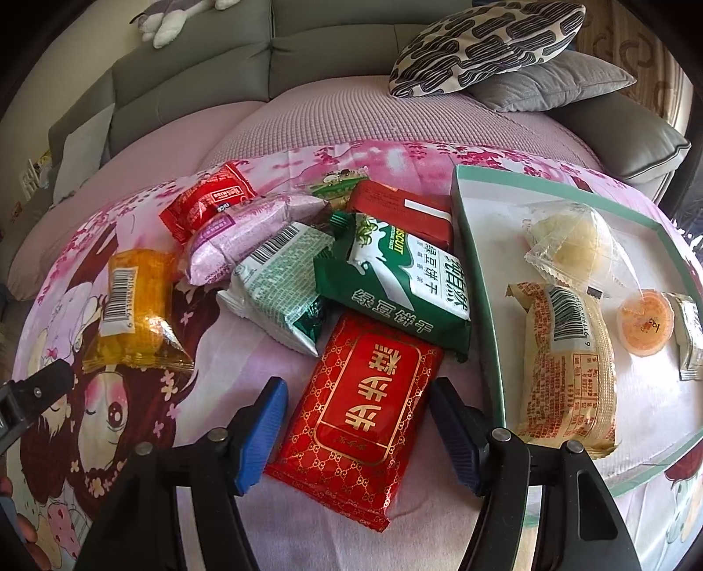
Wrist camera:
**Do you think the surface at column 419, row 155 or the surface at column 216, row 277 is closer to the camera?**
the surface at column 216, row 277

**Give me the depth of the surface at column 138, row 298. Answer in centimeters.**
roughly 11.9 centimetres

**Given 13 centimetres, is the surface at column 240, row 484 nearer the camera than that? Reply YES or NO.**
YES

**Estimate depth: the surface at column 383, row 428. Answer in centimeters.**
roughly 10.6 centimetres

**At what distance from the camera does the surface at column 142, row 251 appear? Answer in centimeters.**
roughly 14.5 centimetres

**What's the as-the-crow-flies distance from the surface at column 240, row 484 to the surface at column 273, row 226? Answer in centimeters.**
roughly 13.9 centimetres

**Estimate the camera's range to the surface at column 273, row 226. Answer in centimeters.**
roughly 15.5 centimetres

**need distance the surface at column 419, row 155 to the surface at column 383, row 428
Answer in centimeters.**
roughly 25.0 centimetres

